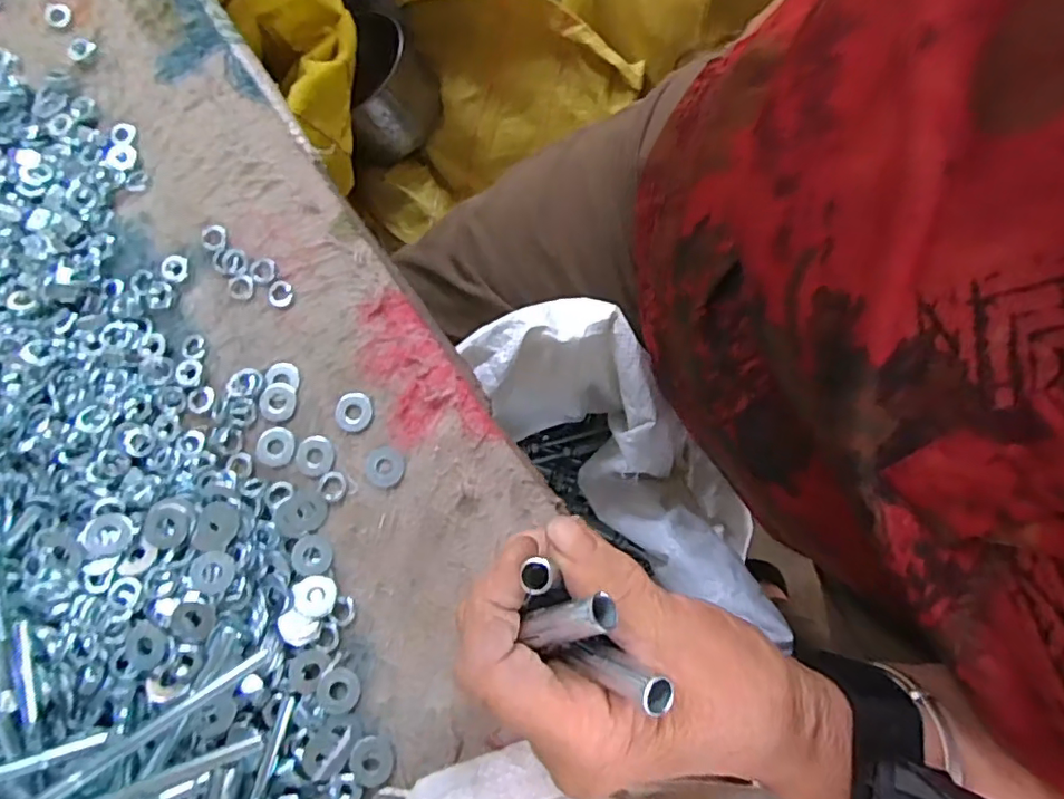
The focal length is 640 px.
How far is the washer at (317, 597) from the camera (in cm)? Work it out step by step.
Opposite edges: (292, 597), (337, 597)
Physical size ≈ 2.0 cm
Apparent size = 337 - 292 = 45 px
Depth = focal length * physical size / apparent size = 640 * 2.0 / 45 = 28.4 cm
